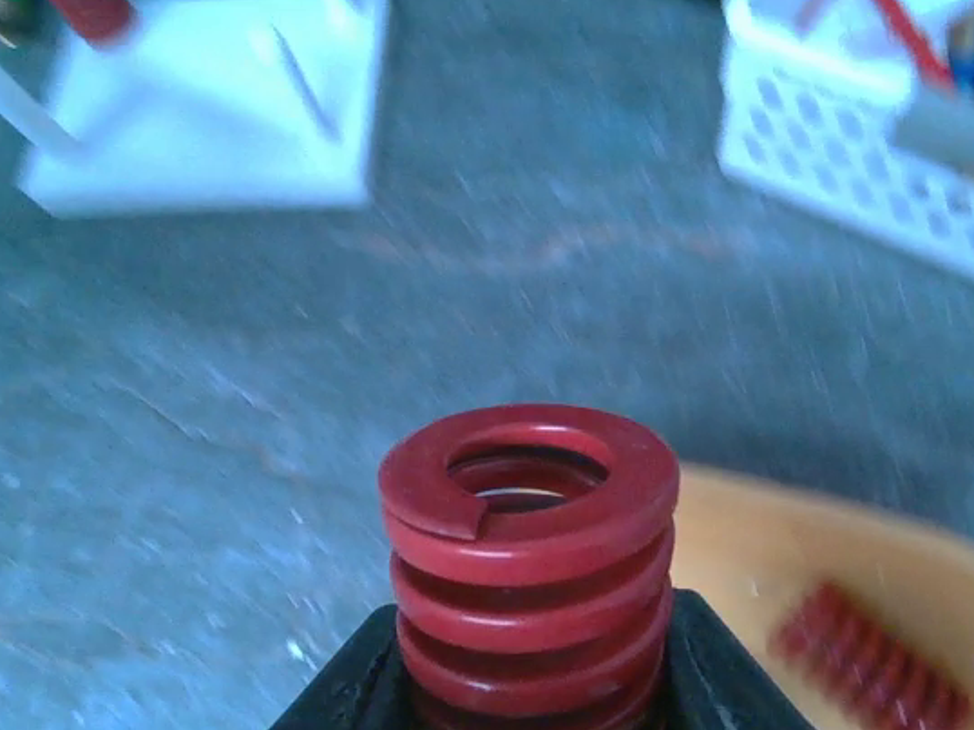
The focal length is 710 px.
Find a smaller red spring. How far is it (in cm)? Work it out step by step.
Location: (868, 669)
Opposite edges: (841, 709), (902, 640)
Size in the image = sqrt((902 - 841)^2 + (709 - 640)^2) = 92 px
Real size ≈ 2.7 cm
Depth = focal length * real size / size in the image = 710 * 2.7 / 92 = 20.8 cm
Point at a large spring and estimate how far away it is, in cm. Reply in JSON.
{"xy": [529, 555], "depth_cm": 6.7}
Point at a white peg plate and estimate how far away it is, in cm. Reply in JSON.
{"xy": [212, 105], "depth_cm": 31.8}
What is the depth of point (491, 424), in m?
0.092
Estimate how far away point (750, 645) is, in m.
0.229
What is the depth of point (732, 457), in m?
0.254
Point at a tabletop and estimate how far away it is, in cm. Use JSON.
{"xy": [212, 430], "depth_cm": 27.7}
